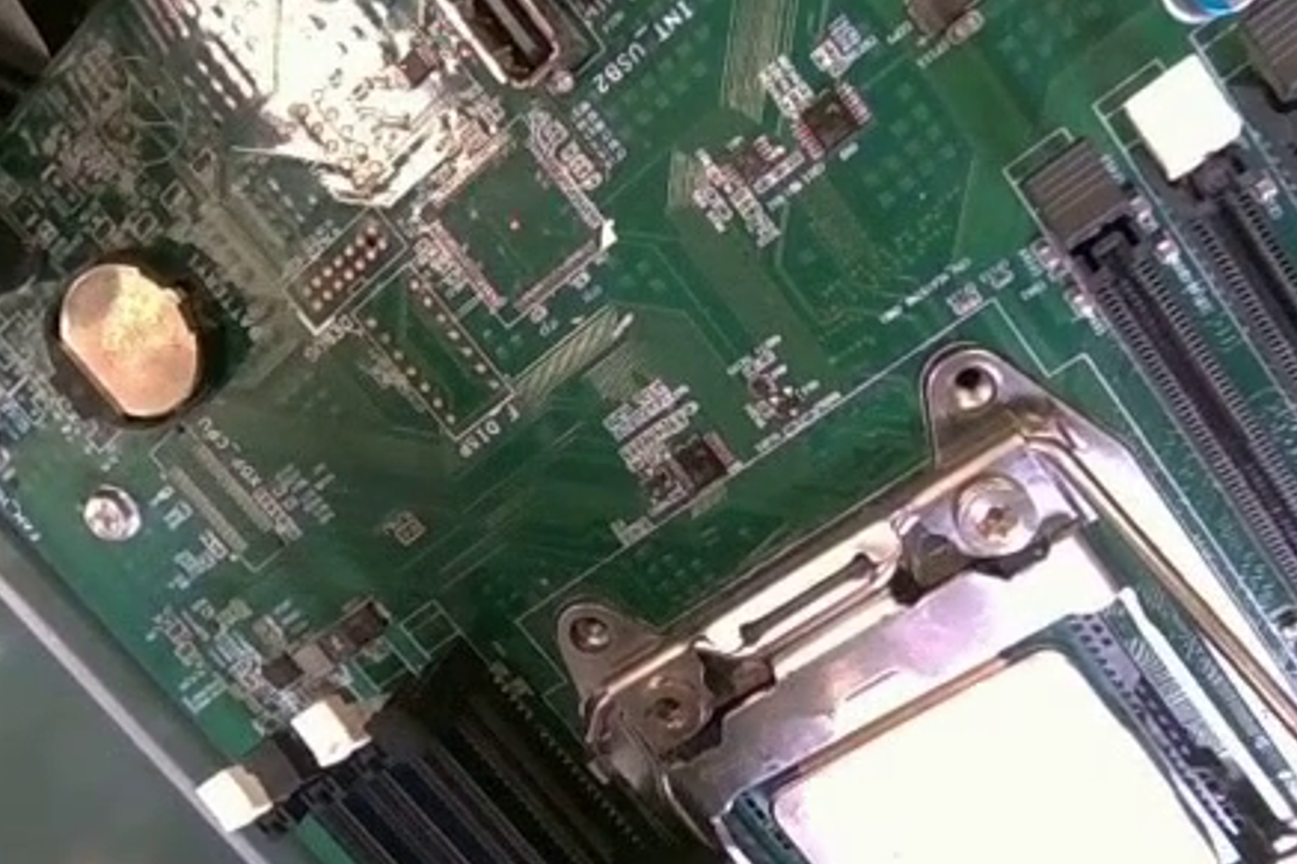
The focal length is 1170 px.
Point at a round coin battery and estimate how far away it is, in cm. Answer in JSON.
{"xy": [126, 334], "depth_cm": 14.6}
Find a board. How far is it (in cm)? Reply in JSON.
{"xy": [517, 244], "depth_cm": 13.5}
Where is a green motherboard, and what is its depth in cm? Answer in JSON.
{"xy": [814, 277], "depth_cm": 12.9}
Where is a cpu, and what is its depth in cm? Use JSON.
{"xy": [1004, 809], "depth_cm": 14.0}
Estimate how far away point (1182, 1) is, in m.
0.110
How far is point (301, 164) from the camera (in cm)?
13.7
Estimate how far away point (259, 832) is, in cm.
17.6
